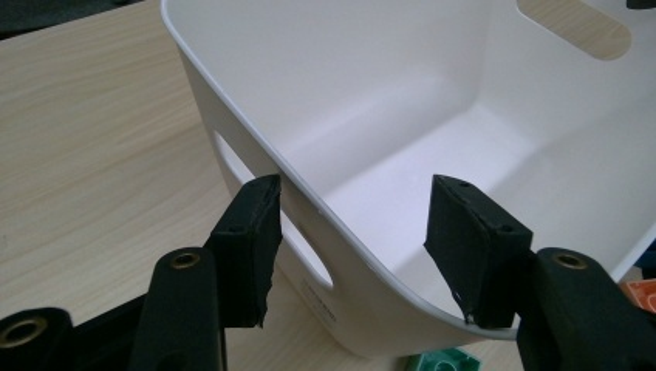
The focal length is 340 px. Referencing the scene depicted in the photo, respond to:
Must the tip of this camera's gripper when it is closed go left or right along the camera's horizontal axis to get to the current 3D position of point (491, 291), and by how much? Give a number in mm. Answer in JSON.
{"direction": "right", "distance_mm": 27}

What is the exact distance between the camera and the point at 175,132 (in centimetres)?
27.7

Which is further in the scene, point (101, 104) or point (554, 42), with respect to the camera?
point (101, 104)

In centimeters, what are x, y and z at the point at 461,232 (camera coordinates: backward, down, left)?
(-8.3, 1.2, -3.3)

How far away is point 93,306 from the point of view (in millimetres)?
203

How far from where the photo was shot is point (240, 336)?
0.202 m

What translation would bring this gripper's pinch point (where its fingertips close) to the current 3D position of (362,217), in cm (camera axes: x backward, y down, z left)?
(-13.4, 1.6, -1.6)

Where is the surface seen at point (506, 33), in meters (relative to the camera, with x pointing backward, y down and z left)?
(-0.285, -0.131, -0.153)

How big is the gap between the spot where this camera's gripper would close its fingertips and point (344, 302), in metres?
0.040

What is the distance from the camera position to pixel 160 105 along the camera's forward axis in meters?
0.291

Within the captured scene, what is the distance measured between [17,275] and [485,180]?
1.105 ft

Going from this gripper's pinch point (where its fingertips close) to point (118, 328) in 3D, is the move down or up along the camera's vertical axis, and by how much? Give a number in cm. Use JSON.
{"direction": "down", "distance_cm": 2.0}

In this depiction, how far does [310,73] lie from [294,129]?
4.5cm

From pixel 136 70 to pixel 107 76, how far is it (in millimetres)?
25

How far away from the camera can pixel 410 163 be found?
10.96 inches

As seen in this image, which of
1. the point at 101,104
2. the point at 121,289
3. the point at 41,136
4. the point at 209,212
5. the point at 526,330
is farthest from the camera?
the point at 101,104

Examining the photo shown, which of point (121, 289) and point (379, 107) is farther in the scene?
point (379, 107)

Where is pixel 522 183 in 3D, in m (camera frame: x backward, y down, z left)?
(-0.278, -0.002, -0.162)

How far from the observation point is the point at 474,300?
7.8 centimetres

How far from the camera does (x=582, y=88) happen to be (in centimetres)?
26.3

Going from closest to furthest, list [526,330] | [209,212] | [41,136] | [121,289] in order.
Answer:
1. [526,330]
2. [121,289]
3. [209,212]
4. [41,136]

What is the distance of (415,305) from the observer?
0.076 meters

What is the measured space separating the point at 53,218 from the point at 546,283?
0.934 ft

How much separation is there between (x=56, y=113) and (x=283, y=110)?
19.5cm

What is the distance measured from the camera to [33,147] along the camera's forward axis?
0.845 ft

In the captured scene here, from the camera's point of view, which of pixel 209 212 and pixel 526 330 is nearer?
pixel 526 330

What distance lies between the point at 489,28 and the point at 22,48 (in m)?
0.429
